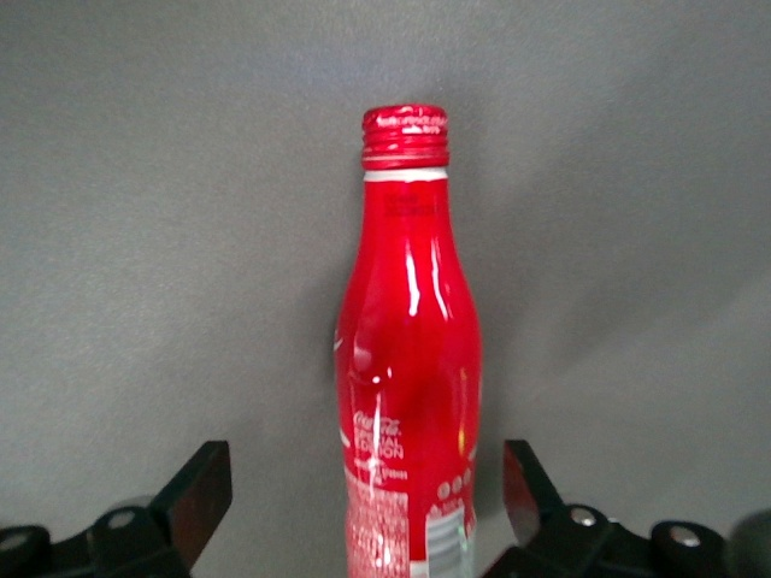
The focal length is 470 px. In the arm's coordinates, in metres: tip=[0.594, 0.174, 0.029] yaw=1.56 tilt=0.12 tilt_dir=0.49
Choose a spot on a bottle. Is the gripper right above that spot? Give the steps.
Bottle: pixel (407, 342)
Going straight down, the gripper lands at: (361, 449)
Error right in the image ≈ 0.016 m
Error up in the image ≈ 0.038 m
Image right, in the arm's axes = (cos(yaw), sin(yaw)) = (cos(1.56), sin(1.56)) = (0.011, 1.000)
Image up, in the arm's axes = (-sin(yaw), cos(yaw)) = (-1.000, 0.011)
Move = error right * image right + error up * image up = 0.016 * (0.011, 1.000) + 0.038 * (-1.000, 0.011) = (-0.038, 0.016) m
New position = tip + move = (0.594, 0.174) + (-0.038, 0.016) = (0.556, 0.190) m
Length of the move = sqrt((-0.038)^2 + 0.016^2) = 0.041 m
Lined up (within 0.02 m)? 0.041 >= 0.02, so no
